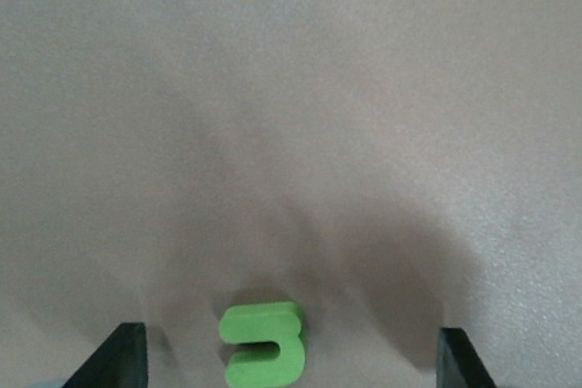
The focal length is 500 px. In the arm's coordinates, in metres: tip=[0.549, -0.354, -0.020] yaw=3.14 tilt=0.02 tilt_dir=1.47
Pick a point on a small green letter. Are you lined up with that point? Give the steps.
Small green letter: pixel (267, 327)
Where the gripper would land: (293, 350)
Error right in the picture ≈ -0.006 m
Error up in the picture ≈ 0.017 m
Picture right, in the arm's axes = (cos(yaw), sin(yaw)) = (cos(3.14), sin(3.14)) = (-1.000, 0.002)
Picture up, in the arm's axes = (-sin(yaw), cos(yaw)) = (-0.002, -1.000)
Move = error right * picture right + error up * picture up = -0.006 * (-1.000, 0.002) + 0.017 * (-0.002, -1.000) = (0.006, -0.017) m
New position = tip + move = (0.549, -0.354) + (0.006, -0.017) = (0.555, -0.371) m
Length of the move = sqrt(0.006^2 + (-0.017)^2) = 0.018 m
Lined up (within 0.02 m)? 0.018 < 0.02, so yes
